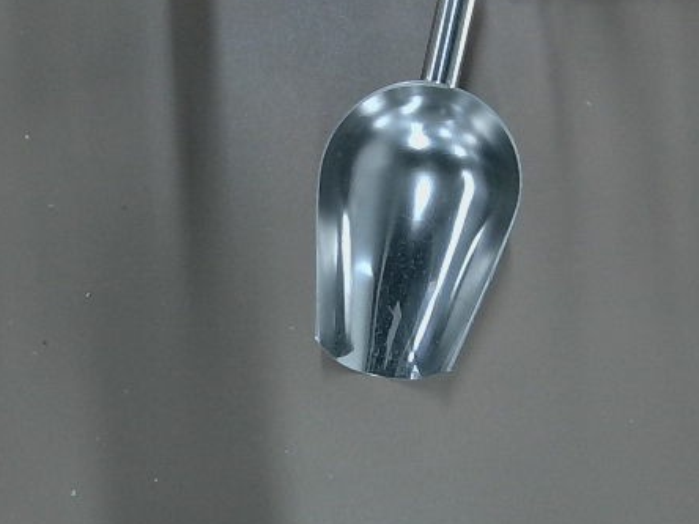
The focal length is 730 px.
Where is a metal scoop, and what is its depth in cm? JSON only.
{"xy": [419, 249], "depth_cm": 35.0}
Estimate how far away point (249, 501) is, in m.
0.378
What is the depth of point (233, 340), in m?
0.382
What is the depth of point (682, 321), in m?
0.379
